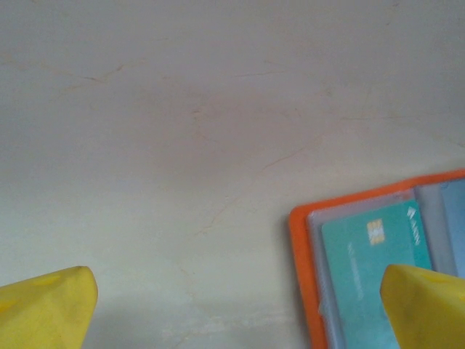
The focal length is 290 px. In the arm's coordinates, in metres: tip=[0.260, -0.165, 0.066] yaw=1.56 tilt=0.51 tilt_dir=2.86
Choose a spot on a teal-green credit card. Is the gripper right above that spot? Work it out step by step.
Teal-green credit card: pixel (367, 241)
Going straight down, the gripper lands at: (222, 248)
Offset right in the picture ≈ 0.074 m
Offset up in the picture ≈ 0.002 m
Picture right, in the arm's axes = (cos(yaw), sin(yaw)) = (cos(1.56), sin(1.56)) = (0.011, 1.000)
Picture up, in the arm's axes = (-sin(yaw), cos(yaw)) = (-1.000, 0.011)
Move = offset right · picture right + offset up · picture up = 0.074 · (0.011, 1.000) + 0.002 · (-1.000, 0.011) = (-0.001, 0.074) m
New position = tip + move = (0.260, -0.165) + (-0.001, 0.074) = (0.259, -0.091) m
Length of the move = √((-0.001)² + 0.074²) = 0.074 m
Lined up (within 0.02 m)? 0.074 ≥ 0.02, so no
